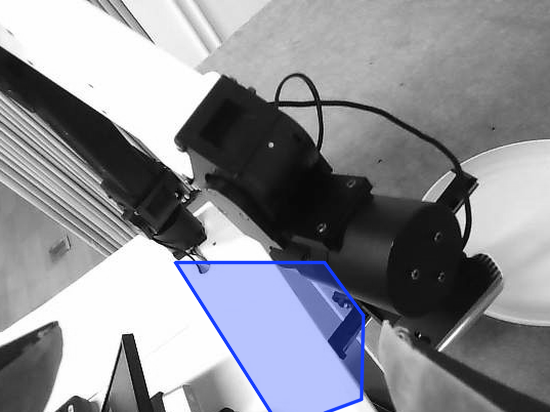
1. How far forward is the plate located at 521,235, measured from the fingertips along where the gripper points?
287 mm
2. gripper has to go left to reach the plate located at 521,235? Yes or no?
no
